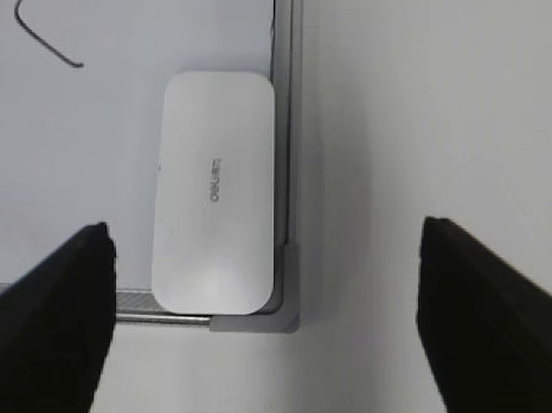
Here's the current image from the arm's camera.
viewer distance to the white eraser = 30.5 centimeters.
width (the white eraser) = 6.1 centimeters.
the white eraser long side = 13.3 centimeters.
